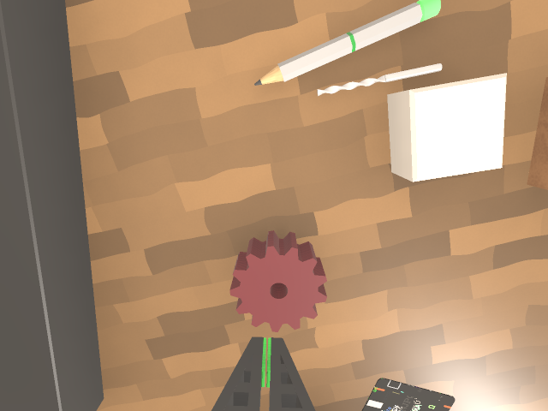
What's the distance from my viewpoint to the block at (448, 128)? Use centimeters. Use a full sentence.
From the viewpoint of this photo, the block at (448, 128) is 12.0 centimetres away.

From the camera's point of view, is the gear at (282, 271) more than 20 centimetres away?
no

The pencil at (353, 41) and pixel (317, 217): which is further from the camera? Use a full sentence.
Of the pencil at (353, 41) and pixel (317, 217), the one sitting further away is pixel (317, 217).

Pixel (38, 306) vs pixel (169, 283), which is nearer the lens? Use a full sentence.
From the camera's viewpoint, the closer of pixel (38, 306) and pixel (169, 283) is pixel (38, 306).

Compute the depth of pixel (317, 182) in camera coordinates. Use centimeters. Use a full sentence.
The scene depth at pixel (317, 182) is 15.4 centimetres.

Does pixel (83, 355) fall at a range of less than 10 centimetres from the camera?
no

